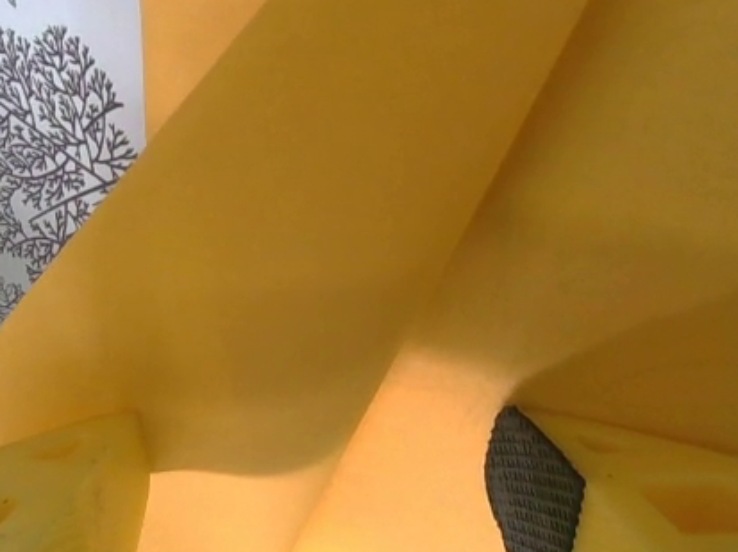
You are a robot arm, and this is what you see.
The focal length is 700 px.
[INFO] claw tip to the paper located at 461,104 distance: 4.9 centimeters.
